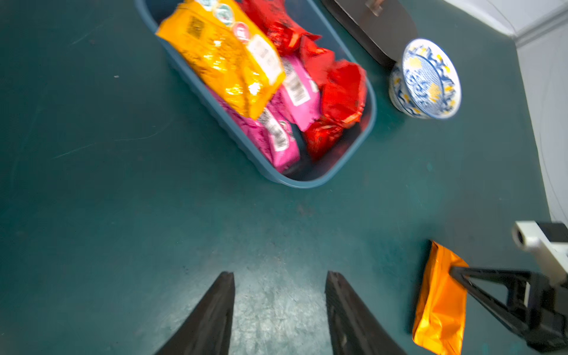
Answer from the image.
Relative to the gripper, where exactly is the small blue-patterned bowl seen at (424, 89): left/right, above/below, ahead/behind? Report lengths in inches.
9.4 right, then 2.2 up, then 11.5 forward
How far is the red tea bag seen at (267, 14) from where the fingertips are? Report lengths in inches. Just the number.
8.9
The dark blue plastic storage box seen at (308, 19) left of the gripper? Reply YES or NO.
NO
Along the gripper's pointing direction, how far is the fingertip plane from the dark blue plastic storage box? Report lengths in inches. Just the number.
8.7
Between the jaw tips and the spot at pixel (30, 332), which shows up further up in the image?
the jaw tips
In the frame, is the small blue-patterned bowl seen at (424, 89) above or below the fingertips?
above
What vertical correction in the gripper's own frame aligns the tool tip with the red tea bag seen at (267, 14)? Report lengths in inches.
5.2 up
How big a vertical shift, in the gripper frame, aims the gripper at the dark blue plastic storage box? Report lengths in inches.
5.3 up
